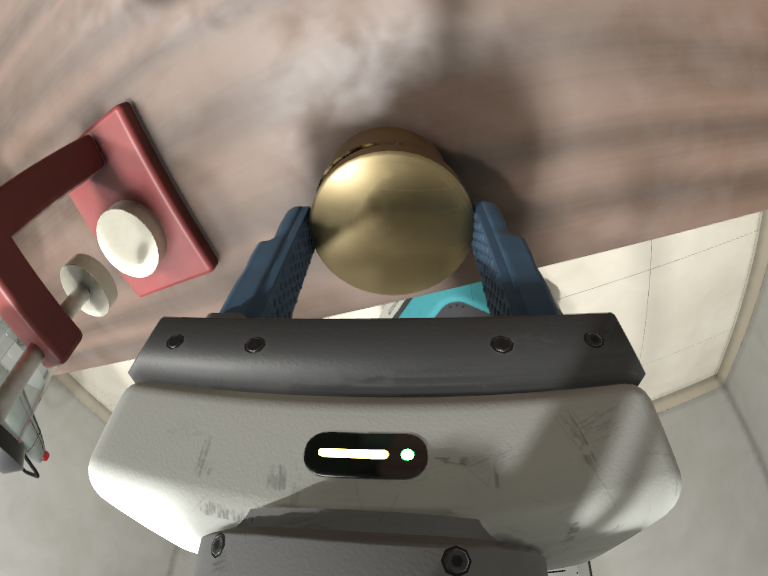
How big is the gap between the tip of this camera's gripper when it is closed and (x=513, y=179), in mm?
77

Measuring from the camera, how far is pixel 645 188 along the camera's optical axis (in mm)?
181

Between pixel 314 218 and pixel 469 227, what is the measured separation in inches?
2.51

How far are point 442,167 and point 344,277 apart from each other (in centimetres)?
6.6

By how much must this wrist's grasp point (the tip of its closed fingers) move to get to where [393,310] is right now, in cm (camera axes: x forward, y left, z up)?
(95.9, -2.5, -9.6)

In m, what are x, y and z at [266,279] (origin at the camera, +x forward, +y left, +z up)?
(0.115, 0.037, 0.003)

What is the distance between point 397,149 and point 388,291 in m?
0.066

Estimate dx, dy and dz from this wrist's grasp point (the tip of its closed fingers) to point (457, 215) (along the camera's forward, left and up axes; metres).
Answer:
(-0.015, -0.026, 0.001)

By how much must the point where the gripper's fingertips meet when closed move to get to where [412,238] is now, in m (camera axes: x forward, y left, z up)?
(-0.007, -0.008, -0.008)

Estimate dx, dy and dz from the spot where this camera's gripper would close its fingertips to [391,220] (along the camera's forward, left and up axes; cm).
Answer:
(-1.2, 0.0, -0.1)

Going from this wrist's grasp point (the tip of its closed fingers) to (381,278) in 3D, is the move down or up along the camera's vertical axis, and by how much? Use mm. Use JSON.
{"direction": "down", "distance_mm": 24}

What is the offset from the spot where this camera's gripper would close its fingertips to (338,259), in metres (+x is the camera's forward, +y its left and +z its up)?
(0.001, 0.023, -0.016)

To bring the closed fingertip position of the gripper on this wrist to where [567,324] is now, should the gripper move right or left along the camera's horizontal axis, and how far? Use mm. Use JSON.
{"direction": "right", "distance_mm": 36}

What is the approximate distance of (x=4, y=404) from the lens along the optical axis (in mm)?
93

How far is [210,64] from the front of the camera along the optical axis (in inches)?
6.00

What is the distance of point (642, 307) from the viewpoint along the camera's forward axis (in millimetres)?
1259

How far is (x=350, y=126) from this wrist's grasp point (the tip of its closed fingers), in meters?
0.057

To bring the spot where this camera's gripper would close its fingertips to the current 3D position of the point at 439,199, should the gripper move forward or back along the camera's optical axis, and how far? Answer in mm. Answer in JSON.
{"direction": "back", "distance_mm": 19}

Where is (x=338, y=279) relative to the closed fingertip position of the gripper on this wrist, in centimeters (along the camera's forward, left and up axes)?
(7.2, 3.2, -2.3)

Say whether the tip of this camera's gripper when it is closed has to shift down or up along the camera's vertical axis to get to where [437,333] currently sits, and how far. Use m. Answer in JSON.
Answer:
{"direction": "down", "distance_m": 0.038}
